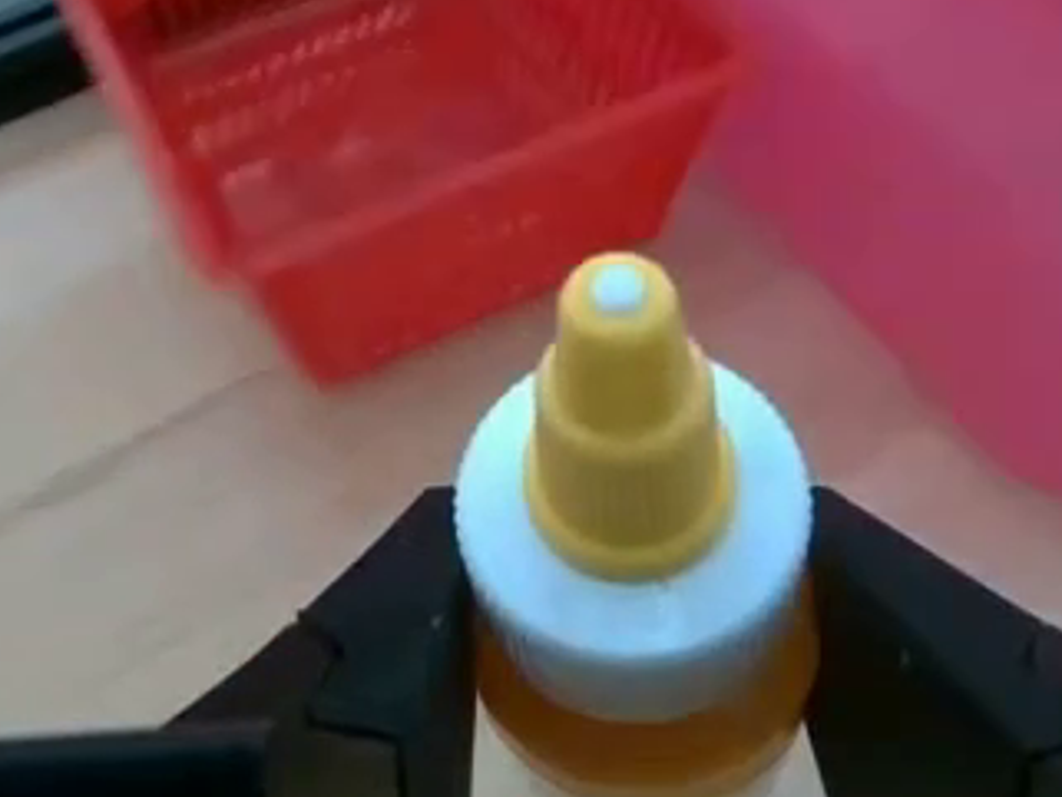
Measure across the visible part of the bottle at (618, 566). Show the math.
Real size ~ 2.7 cm
Edge pixels: (469, 573), (806, 558)
Apparent size = sqrt((806 - 469)**2 + (573 - 558)**2) = 337 px
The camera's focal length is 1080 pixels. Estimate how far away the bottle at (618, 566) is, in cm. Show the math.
Depth = focal length * real size / apparent size = 1080 * 2.7 / 337 = 8.7 cm
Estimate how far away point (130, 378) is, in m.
0.231
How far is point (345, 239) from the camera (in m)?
0.183
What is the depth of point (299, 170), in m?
0.262
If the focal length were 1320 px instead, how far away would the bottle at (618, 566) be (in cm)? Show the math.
Depth = focal length * real size / apparent size = 1320 * 2.7 / 337 = 10.6 cm
